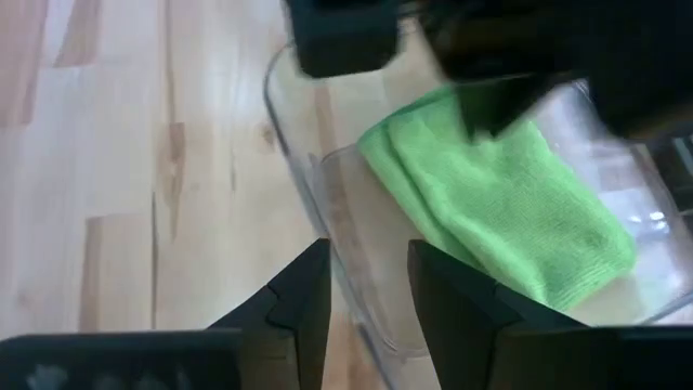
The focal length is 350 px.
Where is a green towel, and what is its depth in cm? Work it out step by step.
Pixel: (499, 205)
Endpoints: (411, 104), (583, 298)
Size in the image = √((583 - 411)² + (298 - 104)²) = 259 px
Actual size ≈ 16.0 cm
Distance = focal length × actual size / size in the image = 350 × 16.0 / 259 = 21.6 cm
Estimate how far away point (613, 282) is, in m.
0.236
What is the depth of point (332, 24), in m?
0.109
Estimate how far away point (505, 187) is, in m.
0.227
